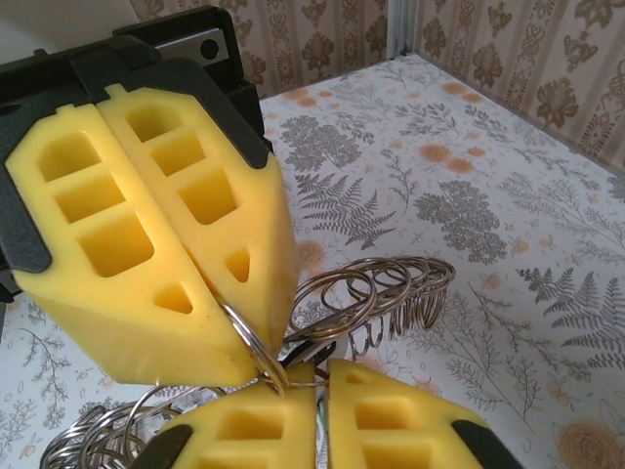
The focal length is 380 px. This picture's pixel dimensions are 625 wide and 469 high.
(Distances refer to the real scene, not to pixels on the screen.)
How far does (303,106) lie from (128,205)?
602 mm

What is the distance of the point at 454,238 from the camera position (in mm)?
417

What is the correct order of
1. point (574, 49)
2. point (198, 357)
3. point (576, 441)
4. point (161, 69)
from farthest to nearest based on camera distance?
point (574, 49)
point (576, 441)
point (161, 69)
point (198, 357)

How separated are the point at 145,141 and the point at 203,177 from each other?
0.069ft

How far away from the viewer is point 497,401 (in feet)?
0.993

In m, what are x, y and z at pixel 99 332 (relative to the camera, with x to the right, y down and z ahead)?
(-0.037, 0.017, 0.064)

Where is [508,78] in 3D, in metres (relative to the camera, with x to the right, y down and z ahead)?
(0.305, -0.245, 0.596)

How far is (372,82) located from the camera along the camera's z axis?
669 millimetres

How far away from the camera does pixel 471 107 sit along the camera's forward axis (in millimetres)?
587

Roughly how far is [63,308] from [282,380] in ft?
0.129

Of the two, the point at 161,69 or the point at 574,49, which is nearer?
the point at 161,69

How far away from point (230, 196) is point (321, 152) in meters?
0.479

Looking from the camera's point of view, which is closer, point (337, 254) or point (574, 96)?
point (337, 254)

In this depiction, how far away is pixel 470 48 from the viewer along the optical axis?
25.42 inches

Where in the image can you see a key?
(317,418)

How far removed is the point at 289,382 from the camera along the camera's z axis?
0.075m

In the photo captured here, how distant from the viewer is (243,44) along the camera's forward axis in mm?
673

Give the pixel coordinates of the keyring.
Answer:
[391, 288]

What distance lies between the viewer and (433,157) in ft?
1.688
